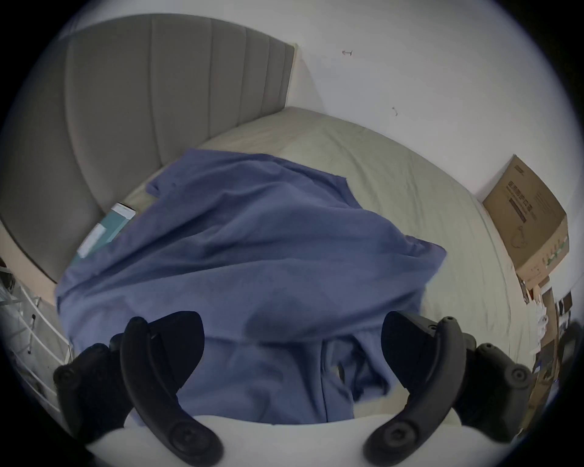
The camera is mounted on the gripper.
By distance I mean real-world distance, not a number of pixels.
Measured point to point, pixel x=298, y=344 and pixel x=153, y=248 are 19.3 cm apart.
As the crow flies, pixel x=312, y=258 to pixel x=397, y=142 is 96.7 cm.
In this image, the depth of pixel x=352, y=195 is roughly 29.0 cm.
